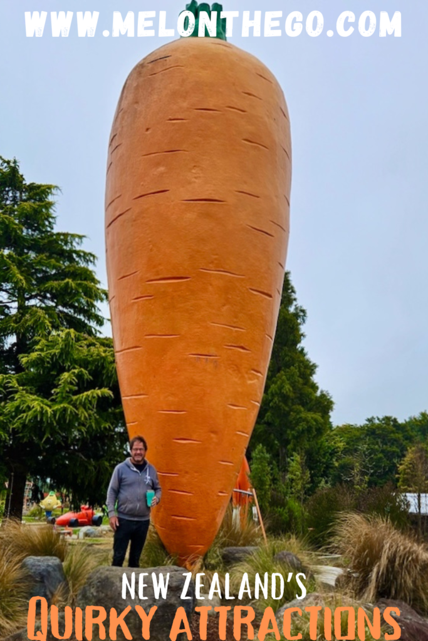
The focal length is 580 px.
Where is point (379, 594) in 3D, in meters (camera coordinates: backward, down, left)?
(-4.72, 2.24, -1.35)

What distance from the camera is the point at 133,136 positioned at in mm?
5285

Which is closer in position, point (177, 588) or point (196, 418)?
point (177, 588)

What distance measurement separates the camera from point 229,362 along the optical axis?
476cm

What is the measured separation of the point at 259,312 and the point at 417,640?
105 inches

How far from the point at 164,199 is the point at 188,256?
0.56 metres

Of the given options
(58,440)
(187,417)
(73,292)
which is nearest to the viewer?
(187,417)

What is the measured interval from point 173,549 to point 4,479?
17.9 ft

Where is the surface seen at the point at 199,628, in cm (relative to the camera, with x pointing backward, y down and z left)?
(-363, 193, 9)

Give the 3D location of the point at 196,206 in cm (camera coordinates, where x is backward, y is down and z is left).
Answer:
(-488, -96, 15)

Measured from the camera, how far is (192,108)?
5.13 meters

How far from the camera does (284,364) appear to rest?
1992cm

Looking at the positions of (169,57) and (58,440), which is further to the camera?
(58,440)

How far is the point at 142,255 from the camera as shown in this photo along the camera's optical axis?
4965 millimetres

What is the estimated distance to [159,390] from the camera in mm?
4711

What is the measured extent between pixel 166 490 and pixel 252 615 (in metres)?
1.15

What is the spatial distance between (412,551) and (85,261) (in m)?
9.34

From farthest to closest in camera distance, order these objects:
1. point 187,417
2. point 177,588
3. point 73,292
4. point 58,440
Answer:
point 73,292, point 58,440, point 187,417, point 177,588

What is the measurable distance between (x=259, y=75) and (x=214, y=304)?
2.36m

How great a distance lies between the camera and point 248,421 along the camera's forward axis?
4922 millimetres

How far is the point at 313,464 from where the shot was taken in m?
20.3

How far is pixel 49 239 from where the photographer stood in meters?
12.1
